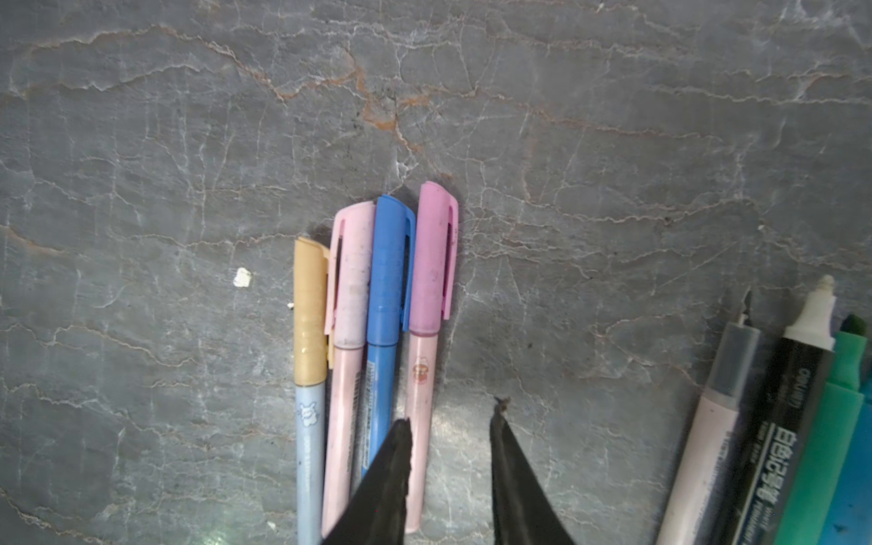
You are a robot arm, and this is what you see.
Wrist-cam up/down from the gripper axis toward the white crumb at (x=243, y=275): up
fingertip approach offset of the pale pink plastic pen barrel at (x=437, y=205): 61 millimeters
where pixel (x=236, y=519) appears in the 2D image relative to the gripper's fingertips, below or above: below
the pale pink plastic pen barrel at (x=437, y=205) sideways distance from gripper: 2 millimeters to the left
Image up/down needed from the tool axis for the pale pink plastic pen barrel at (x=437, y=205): up
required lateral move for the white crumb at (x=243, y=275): left
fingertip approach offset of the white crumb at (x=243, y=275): 64 millimeters
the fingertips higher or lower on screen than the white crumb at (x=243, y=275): lower
